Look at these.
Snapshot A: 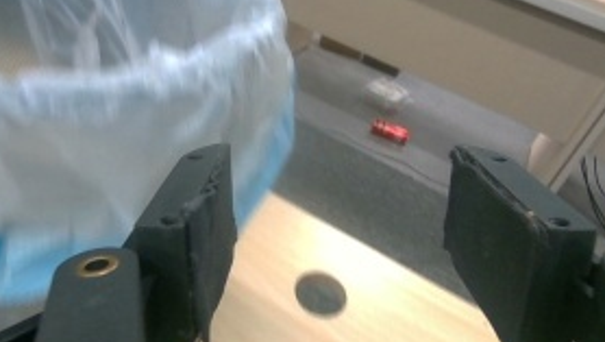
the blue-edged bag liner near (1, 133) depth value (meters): 0.14
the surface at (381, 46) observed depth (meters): 1.60
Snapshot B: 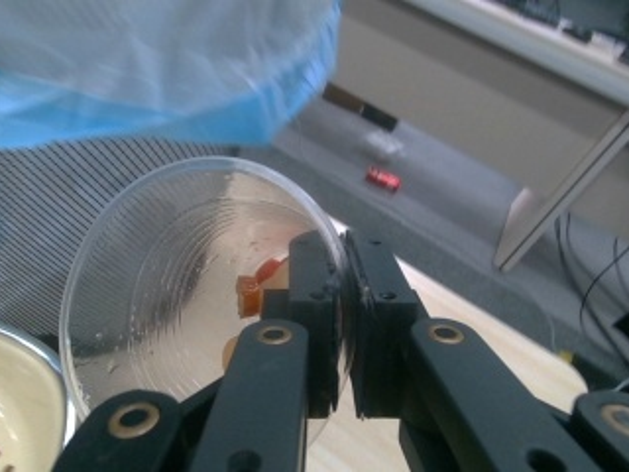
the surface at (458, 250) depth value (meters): 1.66
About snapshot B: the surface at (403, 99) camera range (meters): 1.52
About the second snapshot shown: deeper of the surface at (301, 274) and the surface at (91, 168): surface at (91, 168)
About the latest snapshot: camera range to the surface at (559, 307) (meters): 1.61
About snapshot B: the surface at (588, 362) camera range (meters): 1.45
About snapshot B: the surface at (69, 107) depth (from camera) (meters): 0.13
